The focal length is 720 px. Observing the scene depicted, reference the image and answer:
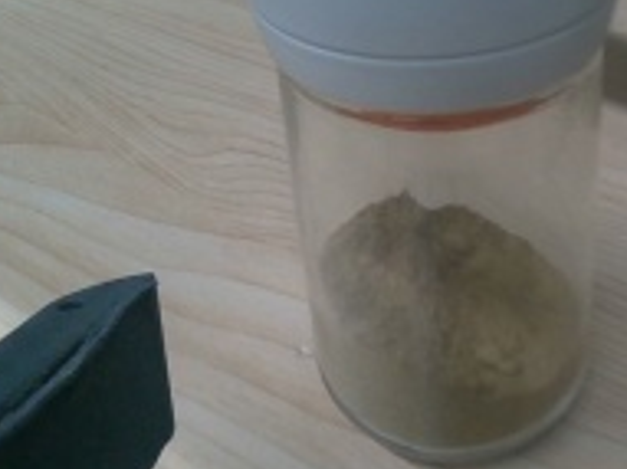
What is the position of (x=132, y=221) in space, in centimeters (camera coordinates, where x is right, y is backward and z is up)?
(-5.3, -22.9, 0.4)

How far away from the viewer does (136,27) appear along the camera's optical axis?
0.990 feet

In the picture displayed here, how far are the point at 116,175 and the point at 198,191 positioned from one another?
0.097 feet

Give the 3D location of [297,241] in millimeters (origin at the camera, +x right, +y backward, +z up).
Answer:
(-4, -214, -2)

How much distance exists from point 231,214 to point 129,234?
0.099ft

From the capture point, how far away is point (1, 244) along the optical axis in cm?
23.0

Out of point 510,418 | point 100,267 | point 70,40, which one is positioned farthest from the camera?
point 70,40

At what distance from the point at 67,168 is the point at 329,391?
0.408 feet

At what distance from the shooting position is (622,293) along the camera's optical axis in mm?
184

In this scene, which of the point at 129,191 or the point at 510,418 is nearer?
the point at 510,418

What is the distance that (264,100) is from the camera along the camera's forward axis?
26.1 centimetres

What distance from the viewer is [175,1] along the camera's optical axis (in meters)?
0.312

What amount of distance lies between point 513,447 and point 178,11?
0.227 m

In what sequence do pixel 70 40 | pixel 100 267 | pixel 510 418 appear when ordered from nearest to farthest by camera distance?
pixel 510 418
pixel 100 267
pixel 70 40

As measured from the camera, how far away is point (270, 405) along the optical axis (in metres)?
0.180

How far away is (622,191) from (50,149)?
0.187 metres

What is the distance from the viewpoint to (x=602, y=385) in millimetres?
168

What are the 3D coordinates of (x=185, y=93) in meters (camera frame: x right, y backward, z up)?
(-0.044, -0.269, 0.051)

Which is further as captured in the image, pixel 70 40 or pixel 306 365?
pixel 70 40

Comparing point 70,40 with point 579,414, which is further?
point 70,40

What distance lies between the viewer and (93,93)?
276 mm

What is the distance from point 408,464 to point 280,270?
68mm

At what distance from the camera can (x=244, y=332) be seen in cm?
19.5
